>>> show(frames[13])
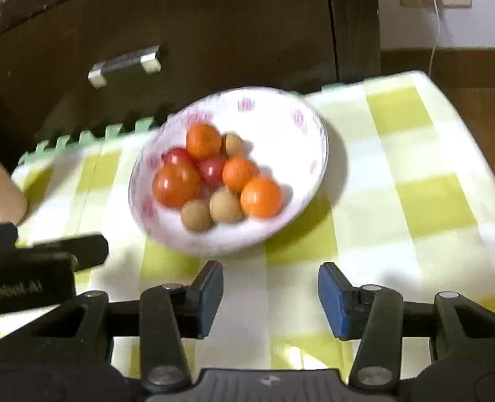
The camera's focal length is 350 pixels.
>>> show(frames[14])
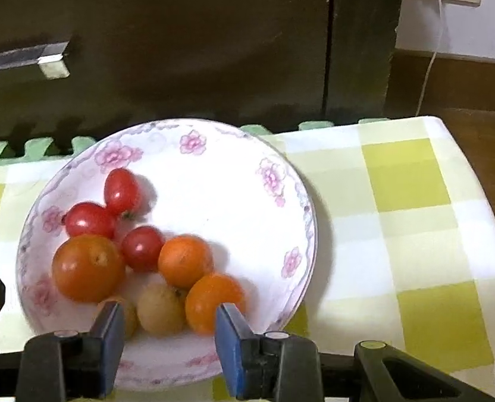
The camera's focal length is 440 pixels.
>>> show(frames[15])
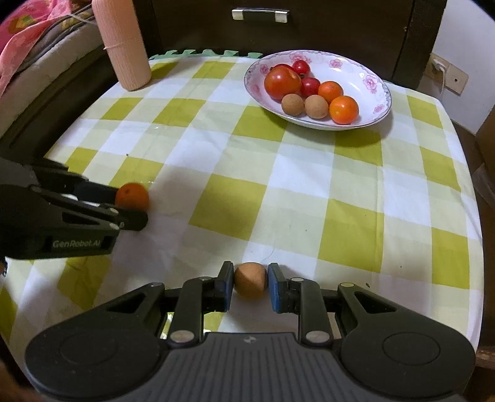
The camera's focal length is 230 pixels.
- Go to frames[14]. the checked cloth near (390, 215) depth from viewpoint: 0.29 m
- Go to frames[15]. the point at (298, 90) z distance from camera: 0.24 m
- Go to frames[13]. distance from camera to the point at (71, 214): 0.37 m
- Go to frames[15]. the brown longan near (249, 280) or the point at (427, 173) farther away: The point at (427, 173)
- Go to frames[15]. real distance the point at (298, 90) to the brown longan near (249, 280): 0.22 m
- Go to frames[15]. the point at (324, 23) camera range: 0.25 m
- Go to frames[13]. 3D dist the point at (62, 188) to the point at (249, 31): 0.29 m
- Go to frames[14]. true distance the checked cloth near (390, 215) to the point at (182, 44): 0.18 m
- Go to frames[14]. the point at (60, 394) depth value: 0.07 m
